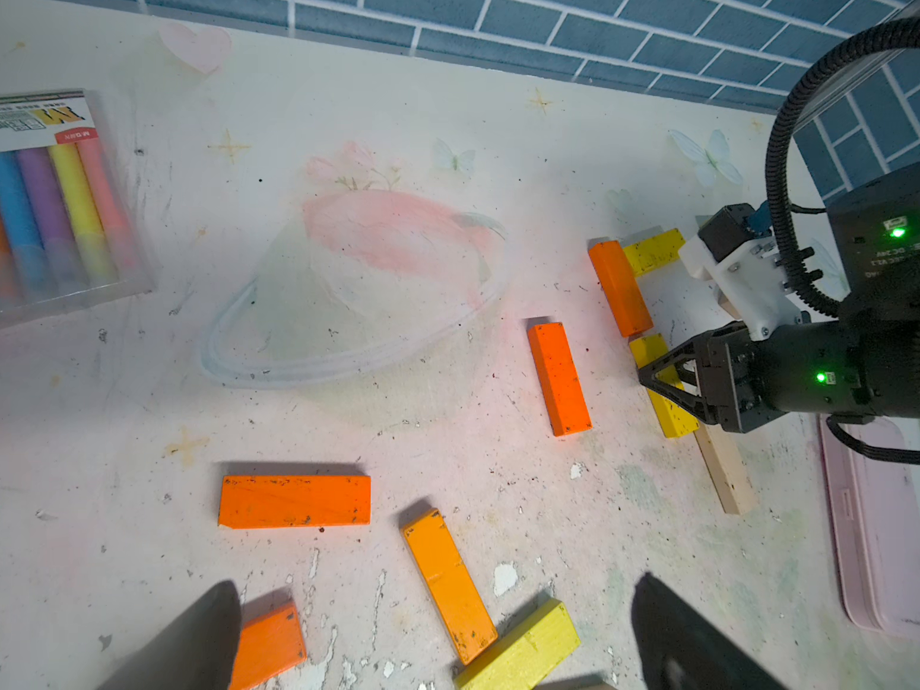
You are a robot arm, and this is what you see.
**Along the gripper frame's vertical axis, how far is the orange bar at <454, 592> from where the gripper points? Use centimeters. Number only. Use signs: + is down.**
15.9

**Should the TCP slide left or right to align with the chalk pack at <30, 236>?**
left

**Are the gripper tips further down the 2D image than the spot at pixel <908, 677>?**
no

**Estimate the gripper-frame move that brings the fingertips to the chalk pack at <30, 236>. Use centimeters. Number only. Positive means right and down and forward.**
[-24.8, -4.0, 18.8]

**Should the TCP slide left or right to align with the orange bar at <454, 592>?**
right

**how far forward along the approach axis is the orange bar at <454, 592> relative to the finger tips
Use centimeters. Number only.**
10.6

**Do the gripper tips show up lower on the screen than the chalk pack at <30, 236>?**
yes

